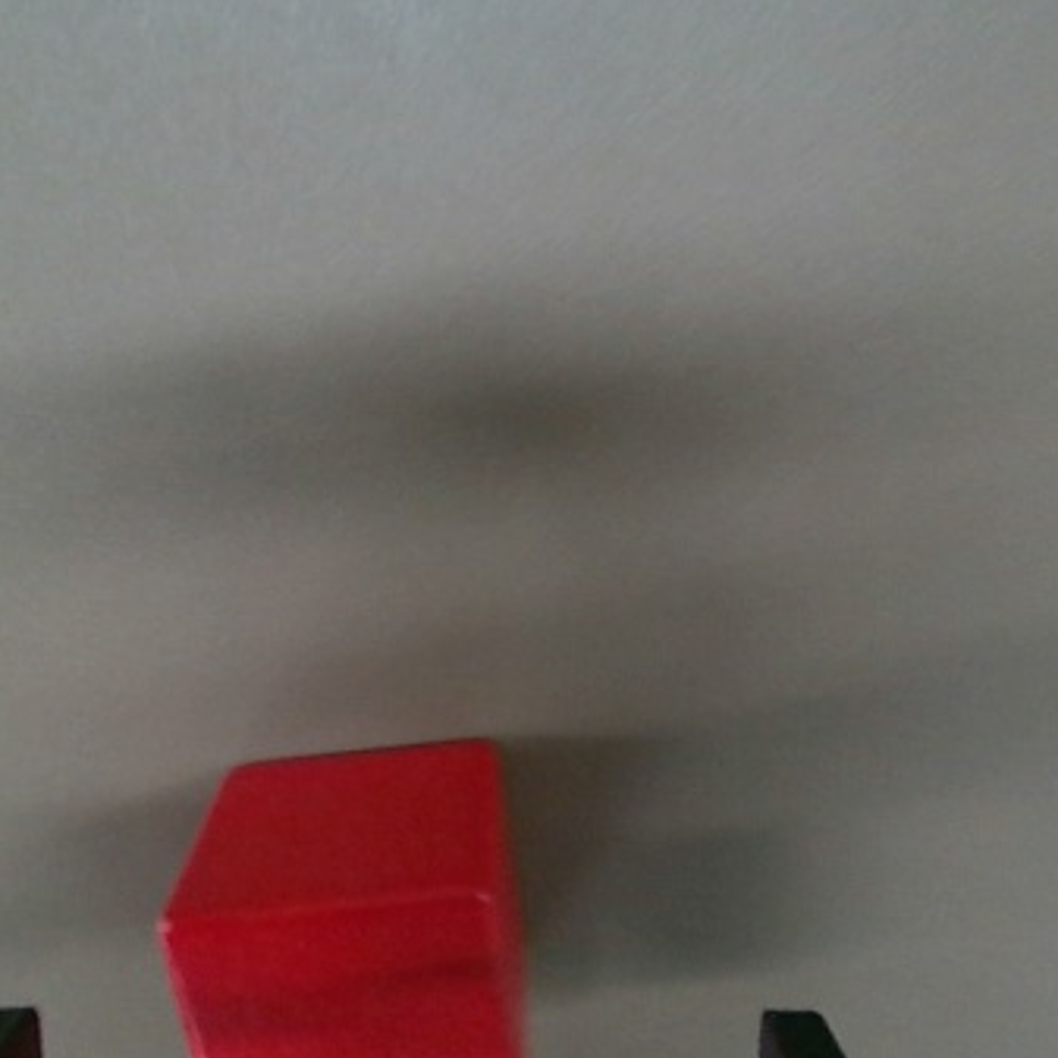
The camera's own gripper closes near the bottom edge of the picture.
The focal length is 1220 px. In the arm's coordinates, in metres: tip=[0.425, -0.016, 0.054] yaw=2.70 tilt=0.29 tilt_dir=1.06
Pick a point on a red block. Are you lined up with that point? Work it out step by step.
Red block: pixel (340, 918)
Spot straight below the gripper: (414, 937)
Error right in the picture ≈ -0.012 m
Error up in the picture ≈ 0.003 m
Picture right, in the arm's axes = (cos(yaw), sin(yaw)) = (cos(2.70), sin(2.70)) = (-0.904, 0.427)
Picture up, in the arm's axes = (-sin(yaw), cos(yaw)) = (-0.427, -0.904)
Move = error right * picture right + error up * picture up = -0.012 * (-0.904, 0.427) + 0.003 * (-0.427, -0.904) = (0.010, -0.008) m
New position = tip + move = (0.425, -0.016) + (0.010, -0.008) = (0.435, -0.024) m
Length of the move = sqrt(0.010^2 + (-0.008)^2) = 0.013 m
Lined up (within 0.02 m)? 0.013 < 0.02, so yes
